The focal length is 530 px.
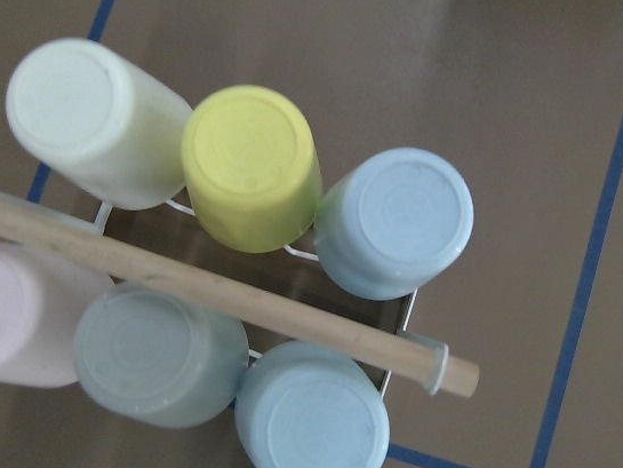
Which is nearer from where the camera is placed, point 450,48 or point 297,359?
point 297,359

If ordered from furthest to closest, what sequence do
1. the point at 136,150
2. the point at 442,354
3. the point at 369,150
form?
the point at 369,150, the point at 136,150, the point at 442,354

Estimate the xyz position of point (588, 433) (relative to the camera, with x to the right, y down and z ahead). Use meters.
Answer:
(0.189, 0.136, 0.352)

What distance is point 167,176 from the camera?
0.280 metres

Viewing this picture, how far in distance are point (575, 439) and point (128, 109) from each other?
1.133ft

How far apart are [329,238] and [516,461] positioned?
0.743 ft

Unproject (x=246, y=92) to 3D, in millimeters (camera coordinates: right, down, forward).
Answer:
(-28, -61, 231)

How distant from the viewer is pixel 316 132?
0.388 meters

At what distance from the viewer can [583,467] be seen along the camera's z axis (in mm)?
349

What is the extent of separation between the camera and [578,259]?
36.7cm

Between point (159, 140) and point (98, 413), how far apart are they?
0.217 m

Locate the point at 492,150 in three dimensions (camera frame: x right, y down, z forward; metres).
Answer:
(0.131, -0.060, 0.380)

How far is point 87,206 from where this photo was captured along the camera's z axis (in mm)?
388

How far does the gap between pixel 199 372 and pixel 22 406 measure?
22.9 centimetres

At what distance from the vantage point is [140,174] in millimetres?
262

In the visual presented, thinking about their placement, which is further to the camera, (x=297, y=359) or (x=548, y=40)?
(x=548, y=40)

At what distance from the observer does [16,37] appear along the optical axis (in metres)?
0.410

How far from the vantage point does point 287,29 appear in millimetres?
399

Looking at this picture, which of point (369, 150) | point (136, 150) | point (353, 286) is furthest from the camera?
point (369, 150)

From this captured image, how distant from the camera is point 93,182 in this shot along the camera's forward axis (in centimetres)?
25.5

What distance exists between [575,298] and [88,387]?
31.4cm

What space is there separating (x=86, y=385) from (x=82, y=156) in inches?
3.77

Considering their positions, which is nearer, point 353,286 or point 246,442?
point 246,442
